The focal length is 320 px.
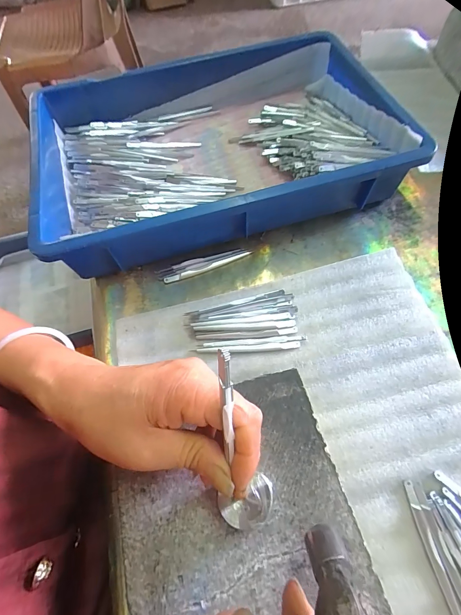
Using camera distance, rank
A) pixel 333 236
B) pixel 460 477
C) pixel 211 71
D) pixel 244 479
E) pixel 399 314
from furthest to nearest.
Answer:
pixel 211 71 > pixel 333 236 > pixel 399 314 > pixel 460 477 > pixel 244 479

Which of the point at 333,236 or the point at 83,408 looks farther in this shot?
the point at 333,236

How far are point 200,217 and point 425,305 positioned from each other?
9.84 inches

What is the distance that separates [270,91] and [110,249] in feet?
1.22

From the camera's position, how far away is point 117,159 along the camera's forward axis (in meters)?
0.43

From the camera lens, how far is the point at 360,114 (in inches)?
16.02

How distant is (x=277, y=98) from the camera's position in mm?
497

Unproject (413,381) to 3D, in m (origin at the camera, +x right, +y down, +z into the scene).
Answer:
(0.171, 0.069, 0.297)

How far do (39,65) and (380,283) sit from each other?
1.13 m

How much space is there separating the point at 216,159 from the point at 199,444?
39.1 centimetres

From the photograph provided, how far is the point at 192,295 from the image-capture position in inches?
14.08

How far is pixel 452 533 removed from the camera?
23.9cm

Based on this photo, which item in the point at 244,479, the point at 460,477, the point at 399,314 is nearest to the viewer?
the point at 244,479

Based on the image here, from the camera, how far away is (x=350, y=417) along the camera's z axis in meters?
0.28

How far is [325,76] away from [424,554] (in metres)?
0.57

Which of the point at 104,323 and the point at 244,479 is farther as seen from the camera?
the point at 104,323

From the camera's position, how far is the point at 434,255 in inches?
14.22

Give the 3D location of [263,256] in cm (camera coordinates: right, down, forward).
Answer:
(3.9, -6.0, 37.8)

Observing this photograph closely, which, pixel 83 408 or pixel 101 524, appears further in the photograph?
pixel 101 524

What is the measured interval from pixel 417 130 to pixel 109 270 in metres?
0.38

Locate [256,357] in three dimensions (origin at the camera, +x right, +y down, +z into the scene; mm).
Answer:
(26, 50, 317)

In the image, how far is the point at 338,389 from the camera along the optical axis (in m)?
0.30

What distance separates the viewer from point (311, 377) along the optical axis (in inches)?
11.94
